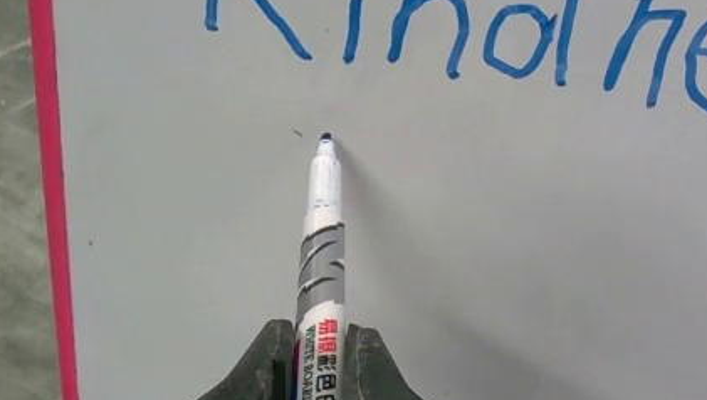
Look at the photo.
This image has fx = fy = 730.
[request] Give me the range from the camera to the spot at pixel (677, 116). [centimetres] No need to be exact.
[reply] Somewhere near 19 cm.
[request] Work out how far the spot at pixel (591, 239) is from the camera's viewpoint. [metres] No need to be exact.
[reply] 0.21 m, roughly.
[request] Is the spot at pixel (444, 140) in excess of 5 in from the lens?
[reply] Yes
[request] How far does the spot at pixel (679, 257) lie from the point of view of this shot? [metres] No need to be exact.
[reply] Looks like 0.22 m.
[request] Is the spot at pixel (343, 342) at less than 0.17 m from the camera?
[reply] Yes
